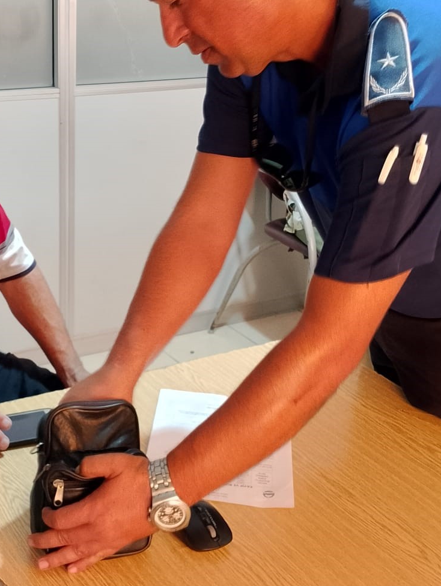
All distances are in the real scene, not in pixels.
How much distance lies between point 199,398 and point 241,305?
2172 mm

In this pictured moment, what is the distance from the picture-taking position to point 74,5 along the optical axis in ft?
9.27

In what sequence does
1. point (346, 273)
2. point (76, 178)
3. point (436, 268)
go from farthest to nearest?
point (76, 178), point (436, 268), point (346, 273)

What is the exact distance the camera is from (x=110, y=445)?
44.7 inches

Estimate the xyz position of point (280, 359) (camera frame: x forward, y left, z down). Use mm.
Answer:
(1095, -71, 79)

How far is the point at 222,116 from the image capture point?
1.45m

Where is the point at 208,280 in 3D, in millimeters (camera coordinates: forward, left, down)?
(1449, 20, -21)

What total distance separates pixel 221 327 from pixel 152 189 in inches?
25.8

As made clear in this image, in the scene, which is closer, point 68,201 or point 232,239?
point 232,239

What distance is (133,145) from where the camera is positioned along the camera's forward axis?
10.1 ft

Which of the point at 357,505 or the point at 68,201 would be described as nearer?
the point at 357,505

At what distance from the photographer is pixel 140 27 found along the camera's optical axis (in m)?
3.04

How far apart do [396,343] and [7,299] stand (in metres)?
0.81

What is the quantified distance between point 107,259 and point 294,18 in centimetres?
208

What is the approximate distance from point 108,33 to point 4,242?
142 cm

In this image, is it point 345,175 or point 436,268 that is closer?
point 345,175

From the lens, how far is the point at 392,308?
1500 mm

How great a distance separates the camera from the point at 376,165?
1.06m

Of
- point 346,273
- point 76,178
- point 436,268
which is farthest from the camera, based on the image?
point 76,178

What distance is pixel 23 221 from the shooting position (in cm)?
294

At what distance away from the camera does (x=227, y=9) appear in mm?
1123

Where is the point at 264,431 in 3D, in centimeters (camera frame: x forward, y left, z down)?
(109, -5, 16)

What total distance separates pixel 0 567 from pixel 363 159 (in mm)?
638
